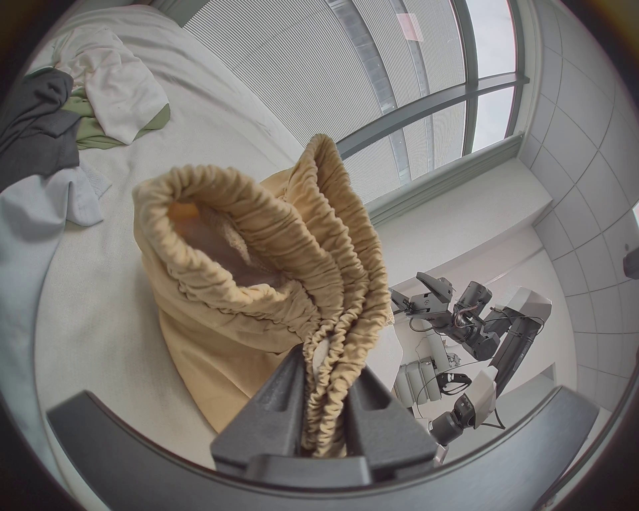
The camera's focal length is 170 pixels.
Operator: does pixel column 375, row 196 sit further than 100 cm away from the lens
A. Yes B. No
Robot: A. Yes
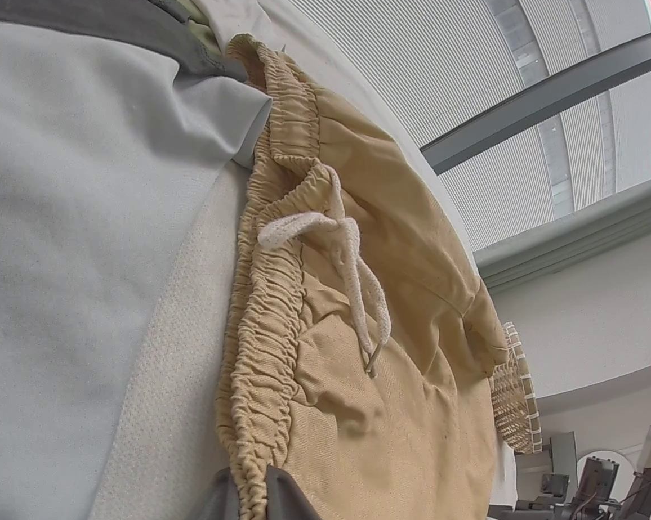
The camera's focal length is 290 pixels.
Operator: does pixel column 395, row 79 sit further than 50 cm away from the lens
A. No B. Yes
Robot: B. Yes
